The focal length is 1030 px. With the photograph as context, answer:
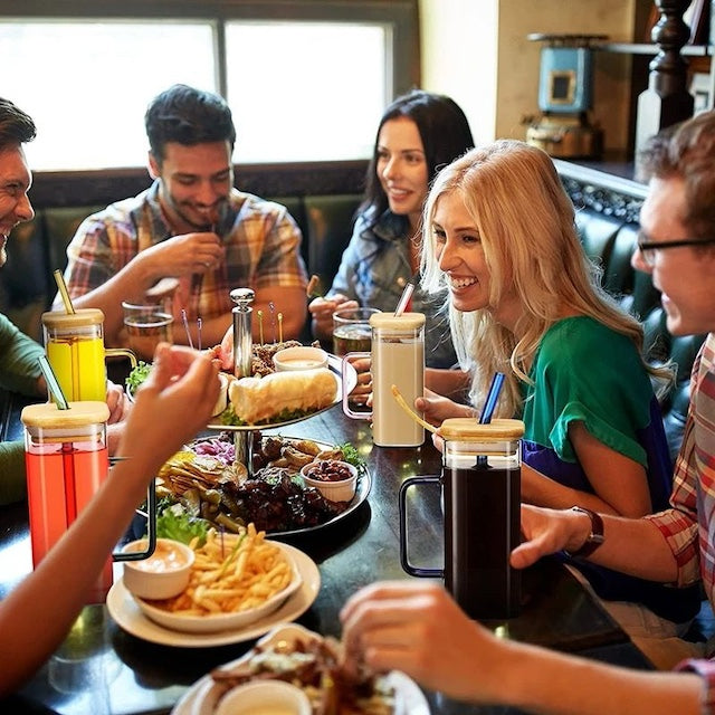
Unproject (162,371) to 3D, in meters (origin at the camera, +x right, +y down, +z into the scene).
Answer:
(-0.21, 0.01, 1.09)

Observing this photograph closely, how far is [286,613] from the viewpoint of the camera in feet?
4.03

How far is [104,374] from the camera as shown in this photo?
5.93ft

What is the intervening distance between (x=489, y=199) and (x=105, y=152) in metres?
2.35

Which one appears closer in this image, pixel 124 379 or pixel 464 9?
pixel 124 379

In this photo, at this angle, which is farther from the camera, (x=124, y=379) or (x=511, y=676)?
(x=124, y=379)

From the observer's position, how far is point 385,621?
2.80 ft

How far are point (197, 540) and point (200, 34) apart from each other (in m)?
2.89

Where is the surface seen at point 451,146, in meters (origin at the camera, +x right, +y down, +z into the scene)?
(0.27, -0.60, 2.93)

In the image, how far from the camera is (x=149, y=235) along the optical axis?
3018 millimetres

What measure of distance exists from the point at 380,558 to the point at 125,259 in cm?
182

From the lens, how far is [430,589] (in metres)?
0.87

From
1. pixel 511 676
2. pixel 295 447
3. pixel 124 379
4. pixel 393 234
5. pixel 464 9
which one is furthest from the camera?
pixel 464 9

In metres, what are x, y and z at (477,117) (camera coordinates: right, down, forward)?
(0.42, -0.85, 3.63)

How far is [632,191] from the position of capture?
9.86 feet

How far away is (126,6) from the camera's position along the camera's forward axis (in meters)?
3.66

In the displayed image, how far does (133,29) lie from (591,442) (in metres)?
2.72

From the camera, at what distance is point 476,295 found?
191 centimetres

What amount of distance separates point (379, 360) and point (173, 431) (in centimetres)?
82

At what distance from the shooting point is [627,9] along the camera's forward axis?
349 centimetres

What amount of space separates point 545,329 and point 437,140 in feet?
4.04

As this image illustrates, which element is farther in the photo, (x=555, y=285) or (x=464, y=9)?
(x=464, y=9)

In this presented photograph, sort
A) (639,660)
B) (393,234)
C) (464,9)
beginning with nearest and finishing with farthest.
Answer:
(639,660) → (393,234) → (464,9)
